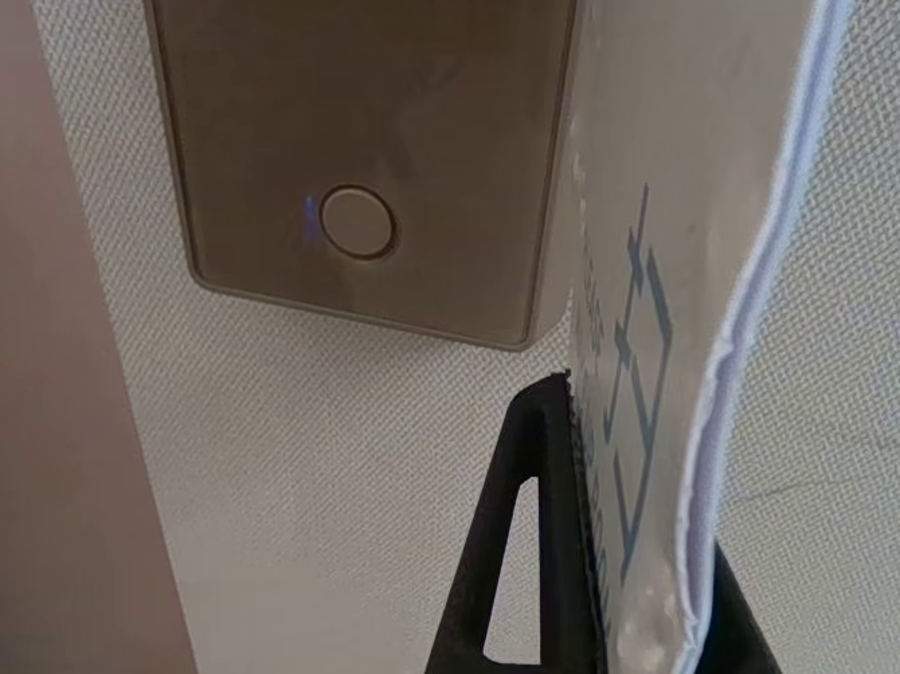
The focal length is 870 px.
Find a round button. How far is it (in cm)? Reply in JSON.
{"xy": [356, 223], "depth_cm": 16.1}
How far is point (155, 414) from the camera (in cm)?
23.8
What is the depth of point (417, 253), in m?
0.16
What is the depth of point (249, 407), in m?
0.23
